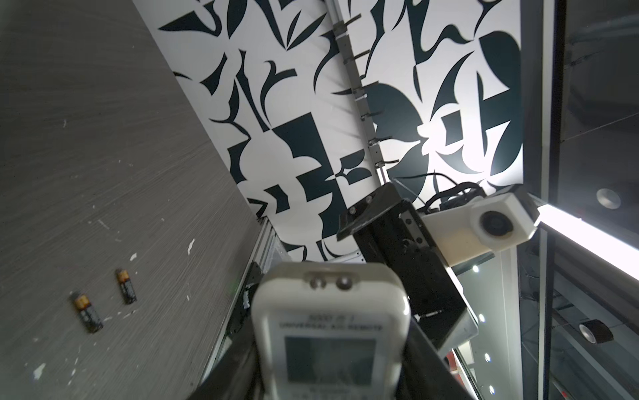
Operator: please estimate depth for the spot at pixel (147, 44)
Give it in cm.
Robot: About 50.9cm.
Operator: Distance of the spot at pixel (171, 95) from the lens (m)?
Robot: 0.533m, roughly.
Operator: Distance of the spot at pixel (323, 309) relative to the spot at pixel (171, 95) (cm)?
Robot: Best guess: 64.7cm.
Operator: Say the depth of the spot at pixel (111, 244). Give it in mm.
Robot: Its depth is about 308mm.
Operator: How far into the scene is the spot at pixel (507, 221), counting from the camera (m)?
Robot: Its depth is about 0.165m.
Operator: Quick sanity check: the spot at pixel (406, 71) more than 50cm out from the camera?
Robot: Yes.
